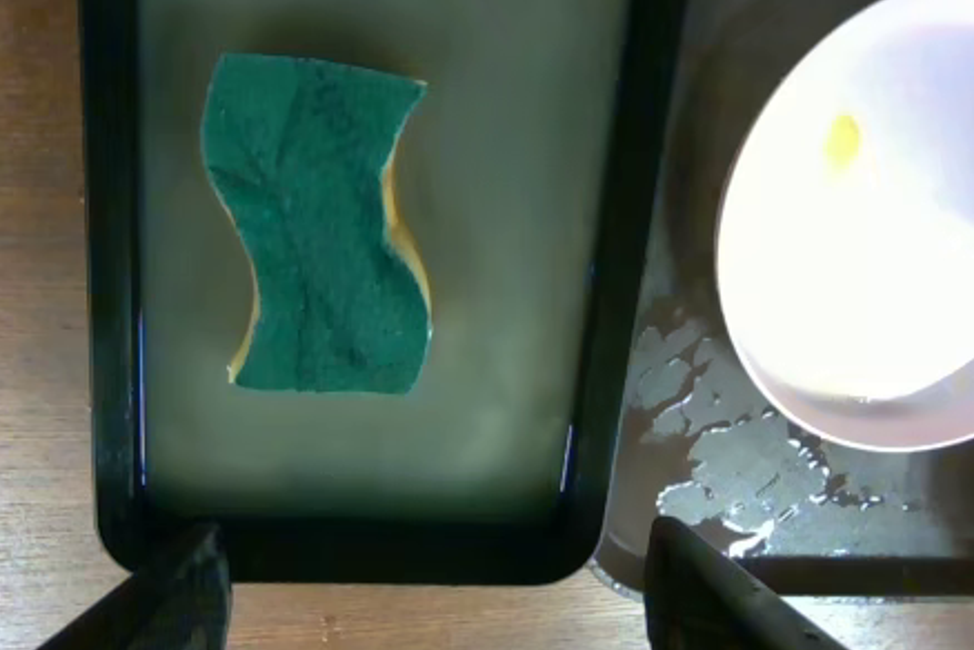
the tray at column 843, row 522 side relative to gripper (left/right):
right
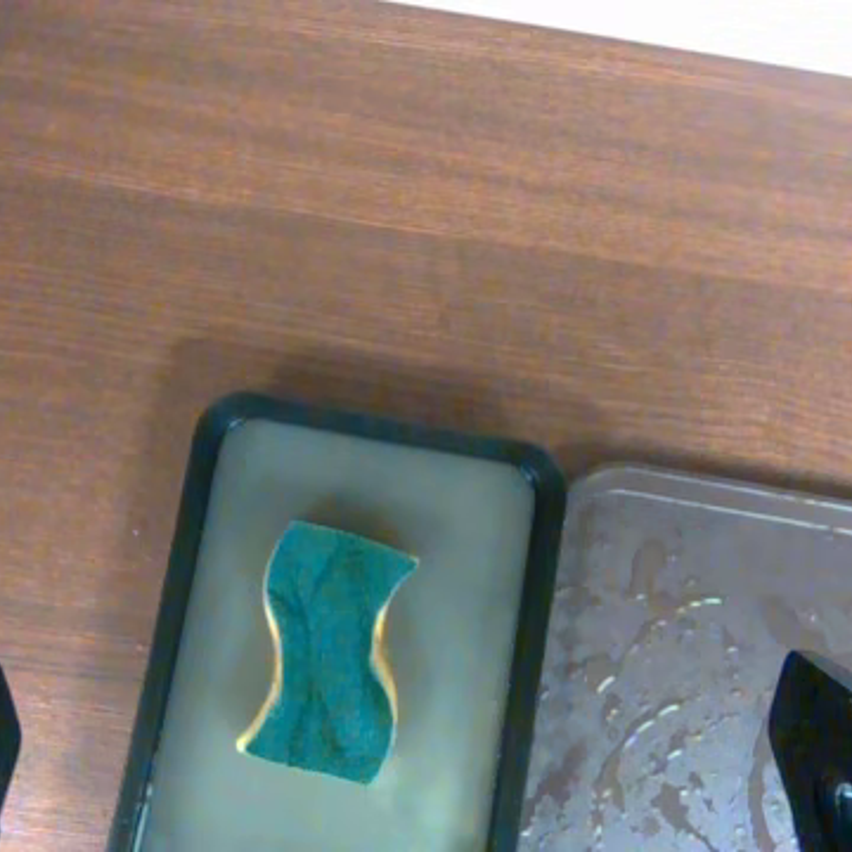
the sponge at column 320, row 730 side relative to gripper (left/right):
left
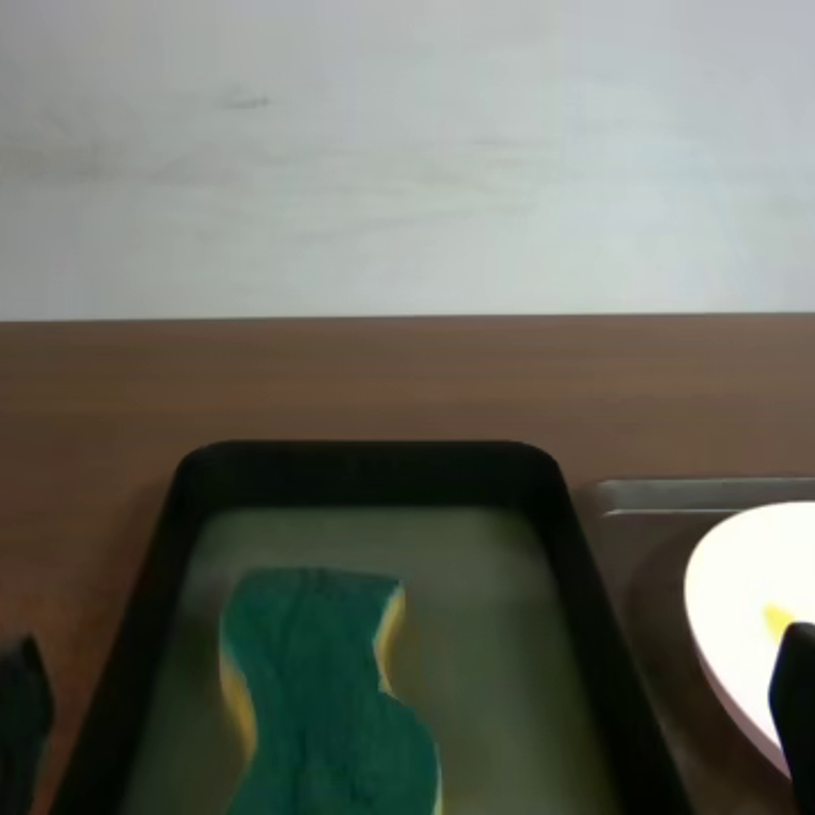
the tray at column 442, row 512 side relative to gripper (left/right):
right
